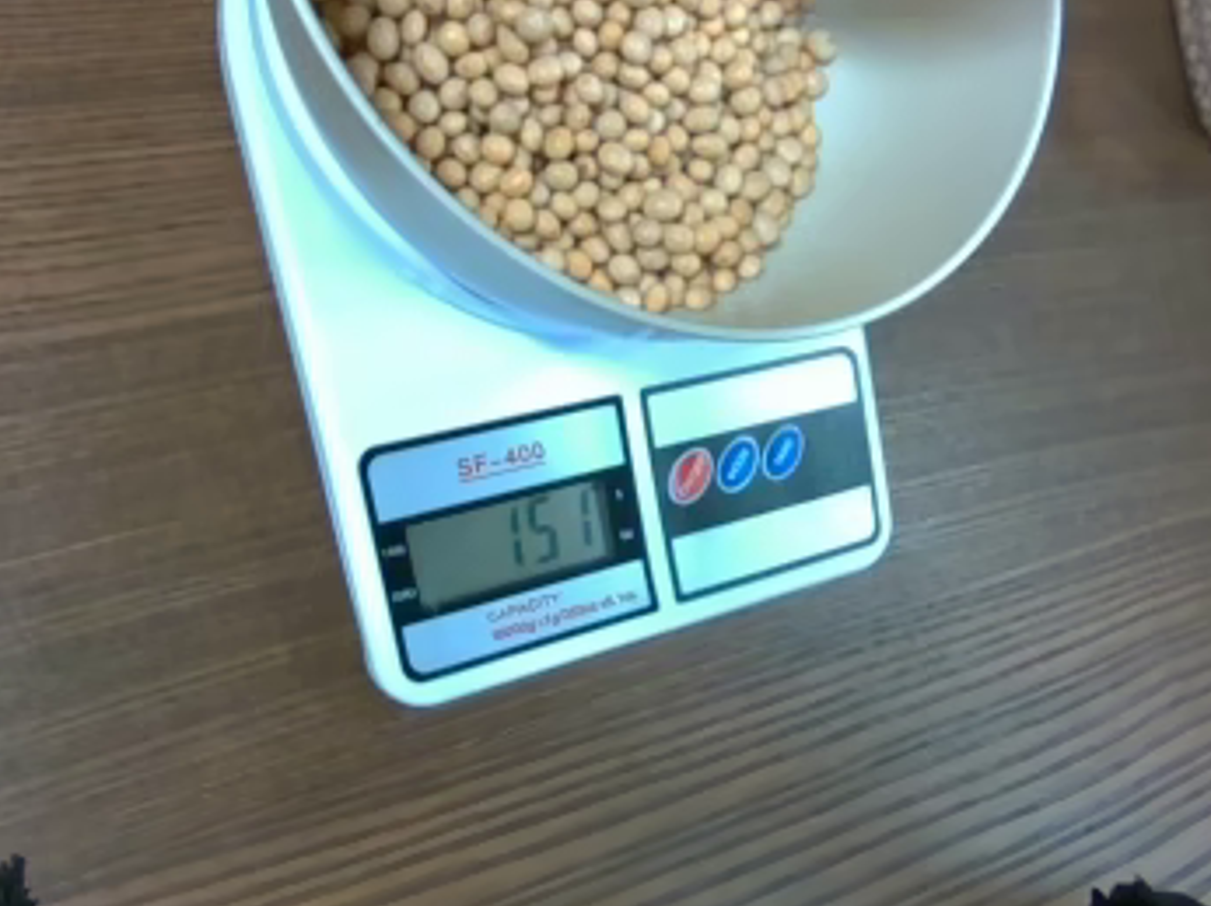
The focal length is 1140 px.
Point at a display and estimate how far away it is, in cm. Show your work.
Pixel: (502, 547)
Opposite edges: (413, 571), (602, 520)
Span in the image = √((602 − 413)² + (571 − 520)²) = 196 px
True span ≈ 4.8 cm
Distance = focal length × true span ÷ span in the image = 1140 × 4.8 ÷ 196 = 27.9 cm
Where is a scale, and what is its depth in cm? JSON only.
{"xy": [603, 484], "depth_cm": 28.0}
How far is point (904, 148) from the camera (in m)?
0.256
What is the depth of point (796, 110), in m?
0.268
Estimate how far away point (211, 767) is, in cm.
25.9
